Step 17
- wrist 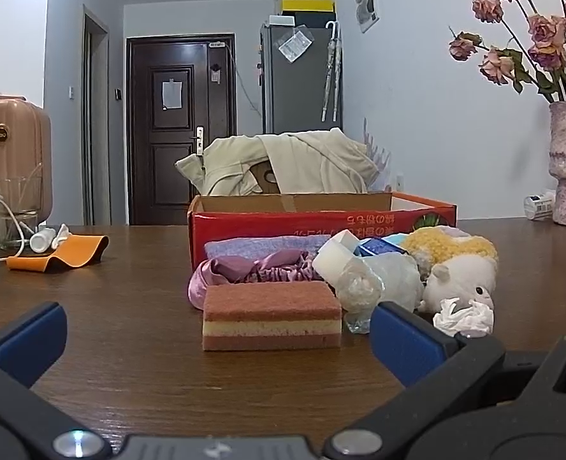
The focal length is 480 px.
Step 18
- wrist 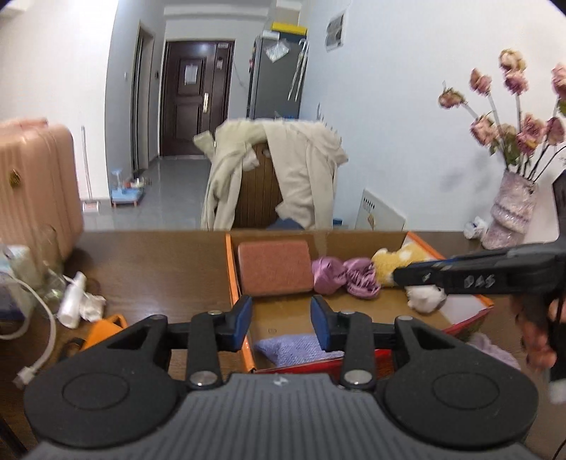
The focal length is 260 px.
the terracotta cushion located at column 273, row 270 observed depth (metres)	0.35
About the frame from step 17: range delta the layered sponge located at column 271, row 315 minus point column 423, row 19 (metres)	-1.41
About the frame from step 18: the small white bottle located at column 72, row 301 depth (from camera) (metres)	0.26
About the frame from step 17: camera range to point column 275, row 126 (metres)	3.34
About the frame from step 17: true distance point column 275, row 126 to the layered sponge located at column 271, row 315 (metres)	3.11
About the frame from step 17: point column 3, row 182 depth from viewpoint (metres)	0.67
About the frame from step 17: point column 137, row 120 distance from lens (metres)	4.82
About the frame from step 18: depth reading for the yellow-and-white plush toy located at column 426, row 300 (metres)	0.34
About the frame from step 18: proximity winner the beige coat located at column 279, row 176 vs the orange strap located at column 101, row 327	orange strap
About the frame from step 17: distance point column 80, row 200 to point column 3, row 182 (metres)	3.07
